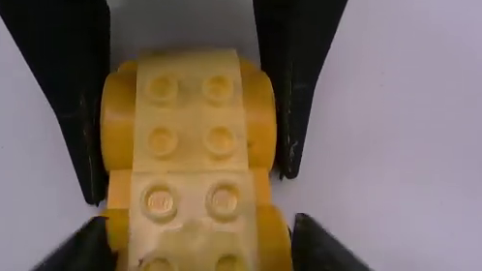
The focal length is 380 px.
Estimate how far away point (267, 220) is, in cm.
10.2
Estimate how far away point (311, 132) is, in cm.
15.0
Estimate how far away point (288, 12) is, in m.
0.11
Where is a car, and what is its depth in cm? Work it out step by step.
Position in the image: (191, 114)
Edge pixels: (108, 189), (270, 187)
Size in the image = √((270 - 108)² + (189 - 187)²) = 162 px
Real size ≈ 4.9 cm
Distance from the camera = focal length · real size / size in the image = 380 · 4.9 / 162 = 11.5 cm
